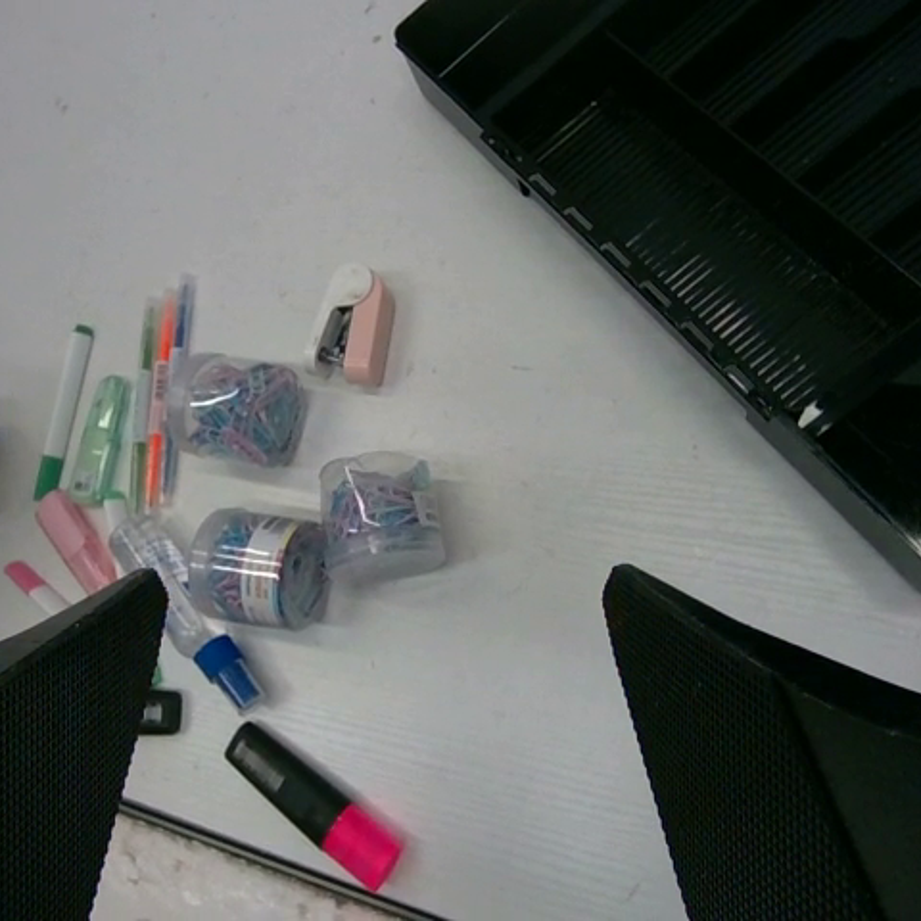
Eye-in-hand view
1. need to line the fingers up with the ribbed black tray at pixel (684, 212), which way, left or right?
Right
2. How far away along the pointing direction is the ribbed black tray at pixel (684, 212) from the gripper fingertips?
26.2 centimetres
